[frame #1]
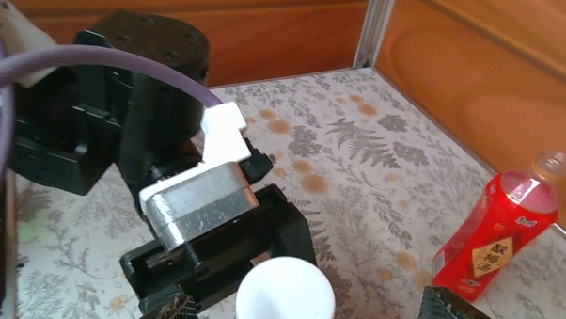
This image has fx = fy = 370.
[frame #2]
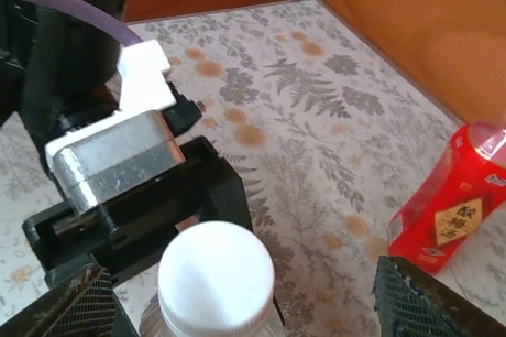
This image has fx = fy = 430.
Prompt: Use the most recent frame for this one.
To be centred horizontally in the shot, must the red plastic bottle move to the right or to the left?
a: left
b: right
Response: a

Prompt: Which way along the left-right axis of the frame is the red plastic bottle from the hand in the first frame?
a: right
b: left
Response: a

